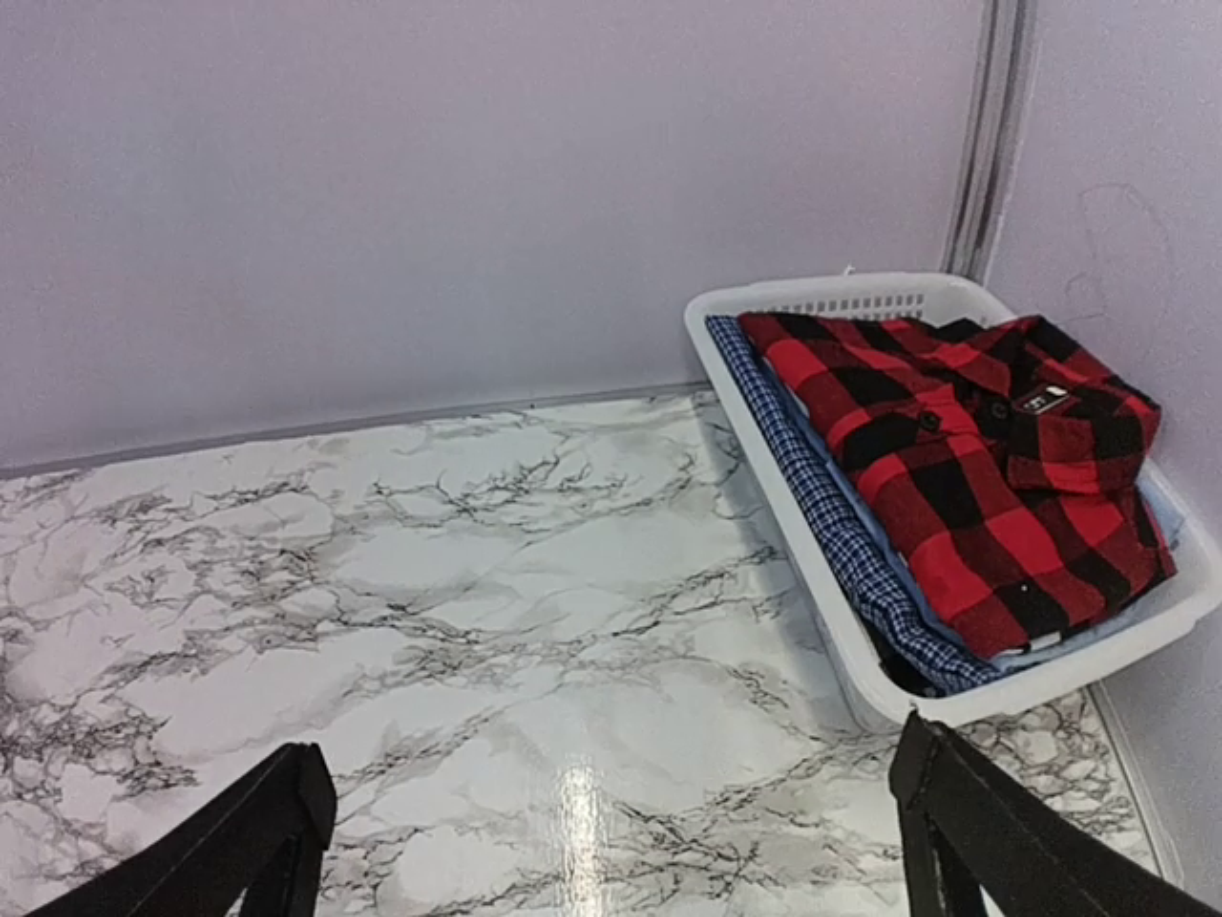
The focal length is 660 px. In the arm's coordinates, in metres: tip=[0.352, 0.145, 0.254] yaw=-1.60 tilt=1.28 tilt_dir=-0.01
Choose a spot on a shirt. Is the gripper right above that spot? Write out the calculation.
Shirt: at (990, 444)
Spot straight below the gripper: below the picture
Error right in the picture: about 0.226 m
Error up in the picture: about 0.220 m
Picture right, in the arm's axes = (cos(yaw), sin(yaw)) = (cos(-1.60), sin(-1.60)) = (-0.029, -1.000)
Picture up, in the arm's axes = (-sin(yaw), cos(yaw)) = (1.000, -0.029)
Move = error right * picture right + error up * picture up = 0.226 * (-0.029, -1.000) + 0.220 * (1.000, -0.029) = (0.213, -0.232) m
Goal = tip + move = (0.352, 0.145) + (0.213, -0.232) = (0.565, -0.087) m
Length of the move = sqrt(0.213^2 + (-0.232)^2) = 0.315 m
Lined up (within 0.02 m)? 0.315 >= 0.02, so no
